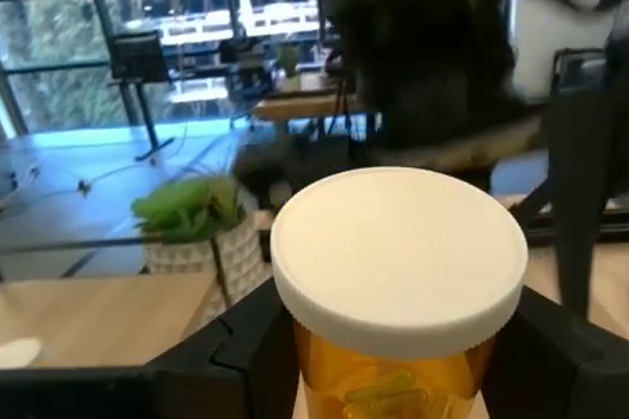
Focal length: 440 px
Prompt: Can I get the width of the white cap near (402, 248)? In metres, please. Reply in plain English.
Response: 0.041 m wide.

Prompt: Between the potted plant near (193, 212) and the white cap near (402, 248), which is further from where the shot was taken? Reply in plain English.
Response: The potted plant, by depth.

